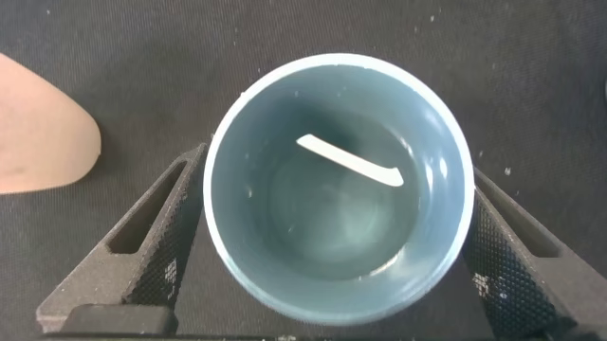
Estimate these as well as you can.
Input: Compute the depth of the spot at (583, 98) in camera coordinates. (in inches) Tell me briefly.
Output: The distance from the camera to the spot at (583, 98) is 7.1in.
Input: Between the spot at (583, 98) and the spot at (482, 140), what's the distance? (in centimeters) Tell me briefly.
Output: The direct distance between the spot at (583, 98) and the spot at (482, 140) works out to 6.4cm.
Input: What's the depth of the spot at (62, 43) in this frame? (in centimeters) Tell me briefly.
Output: Along the camera's viewing axis, the spot at (62, 43) is 20.7cm out.
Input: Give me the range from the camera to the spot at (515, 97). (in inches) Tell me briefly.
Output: The spot at (515, 97) has a depth from the camera of 7.2in.
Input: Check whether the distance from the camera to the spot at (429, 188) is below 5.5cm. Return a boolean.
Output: false
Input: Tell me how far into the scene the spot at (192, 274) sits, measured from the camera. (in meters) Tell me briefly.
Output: The spot at (192, 274) lies at roughly 0.184m from the camera.
